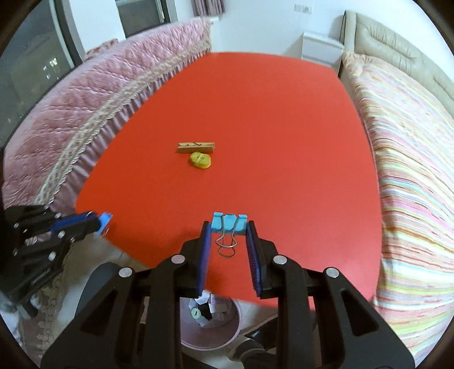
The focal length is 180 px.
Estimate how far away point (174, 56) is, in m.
0.434
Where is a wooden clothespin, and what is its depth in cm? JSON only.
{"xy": [196, 147], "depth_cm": 26.4}
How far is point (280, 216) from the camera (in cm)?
20.8
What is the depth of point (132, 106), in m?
0.396
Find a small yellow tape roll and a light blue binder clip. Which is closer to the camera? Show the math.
Small yellow tape roll: at (201, 160), depth ≈ 24.9 cm
Light blue binder clip: at (228, 223), depth ≈ 12.3 cm
Depths: 12.3 < 24.9
Closer to the camera: light blue binder clip
